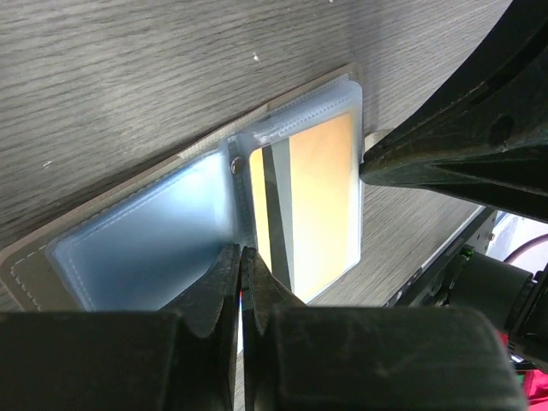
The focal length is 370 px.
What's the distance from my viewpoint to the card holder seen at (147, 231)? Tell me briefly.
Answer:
Depth: 11.6 centimeters.
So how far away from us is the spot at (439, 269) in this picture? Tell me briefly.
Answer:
Looks like 35.2 centimeters.
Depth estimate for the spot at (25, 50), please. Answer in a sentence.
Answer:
Its depth is about 8.1 centimeters.
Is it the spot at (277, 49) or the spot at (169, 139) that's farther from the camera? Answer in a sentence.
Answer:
The spot at (277, 49) is further.
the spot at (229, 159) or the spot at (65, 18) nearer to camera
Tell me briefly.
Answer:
Closer: the spot at (65, 18)
